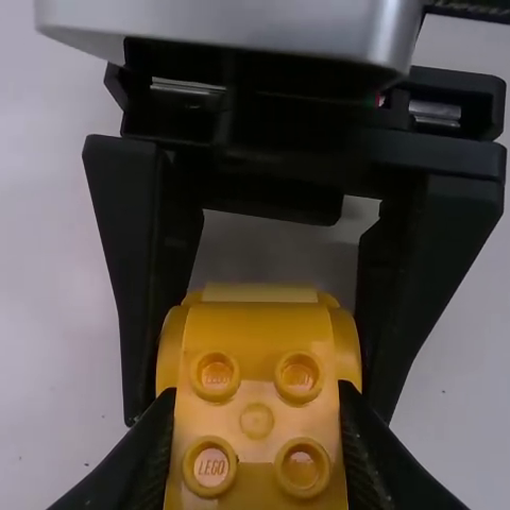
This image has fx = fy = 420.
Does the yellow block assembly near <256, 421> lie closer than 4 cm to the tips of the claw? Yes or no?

Yes.

